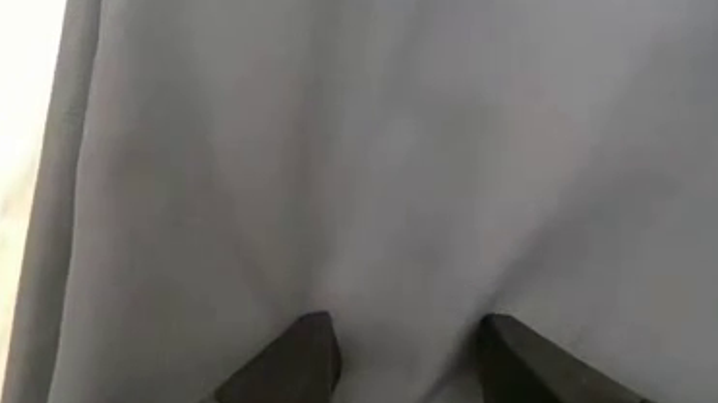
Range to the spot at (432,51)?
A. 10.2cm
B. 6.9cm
A
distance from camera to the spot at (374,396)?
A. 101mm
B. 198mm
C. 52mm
A
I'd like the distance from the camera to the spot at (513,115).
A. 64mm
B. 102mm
B
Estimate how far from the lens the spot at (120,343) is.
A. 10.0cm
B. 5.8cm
A
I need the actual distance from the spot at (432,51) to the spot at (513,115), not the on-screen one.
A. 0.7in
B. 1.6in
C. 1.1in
A
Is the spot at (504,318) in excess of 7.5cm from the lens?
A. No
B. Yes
B
